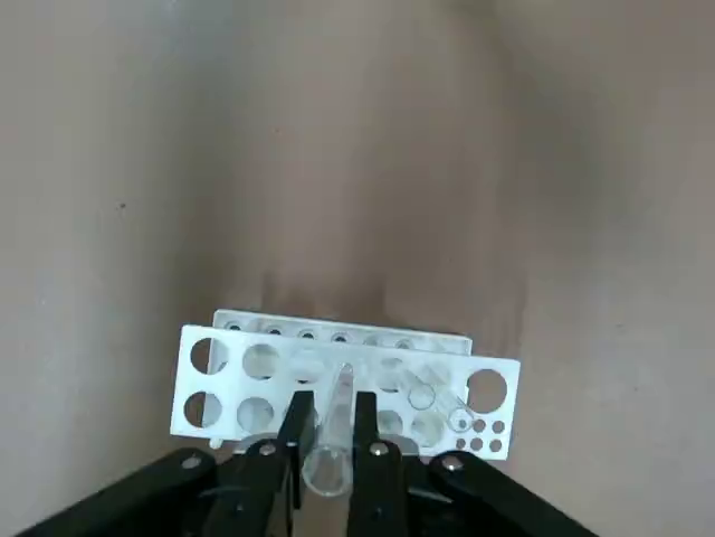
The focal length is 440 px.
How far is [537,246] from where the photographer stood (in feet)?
1.26

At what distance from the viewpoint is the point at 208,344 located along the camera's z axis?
0.34 metres

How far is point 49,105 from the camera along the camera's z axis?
33.7 cm

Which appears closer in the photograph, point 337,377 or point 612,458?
point 337,377

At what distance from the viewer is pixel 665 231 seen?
1.302ft

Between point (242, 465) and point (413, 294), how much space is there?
0.926 feet

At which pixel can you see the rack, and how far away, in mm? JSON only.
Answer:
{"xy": [225, 382], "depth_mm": 266}

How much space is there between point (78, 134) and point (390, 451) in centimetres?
36.2

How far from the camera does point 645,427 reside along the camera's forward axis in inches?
15.83

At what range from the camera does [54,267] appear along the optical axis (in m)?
0.34

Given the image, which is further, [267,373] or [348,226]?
[348,226]

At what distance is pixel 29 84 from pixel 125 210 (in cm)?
12.0

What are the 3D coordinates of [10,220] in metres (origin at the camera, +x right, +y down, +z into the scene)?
(-0.274, -0.042, 0.337)

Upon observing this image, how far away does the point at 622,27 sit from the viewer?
38.4 centimetres

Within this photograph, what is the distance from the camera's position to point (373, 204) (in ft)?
1.21

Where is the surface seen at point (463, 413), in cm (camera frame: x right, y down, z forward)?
(6.7, 9.1, 28.2)

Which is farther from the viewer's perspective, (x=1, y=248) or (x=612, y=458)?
(x=612, y=458)

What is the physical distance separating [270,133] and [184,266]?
0.13 m
